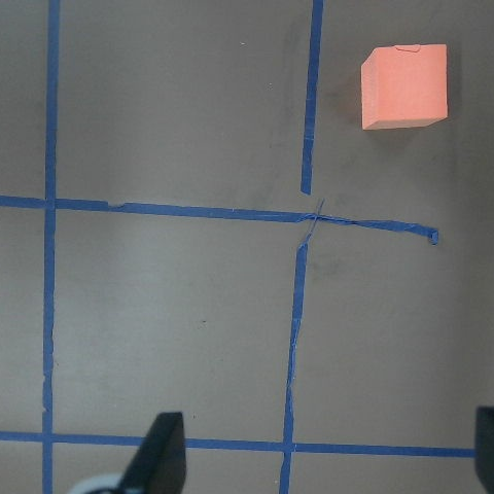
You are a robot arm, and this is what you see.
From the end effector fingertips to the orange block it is thirty-two centimetres.
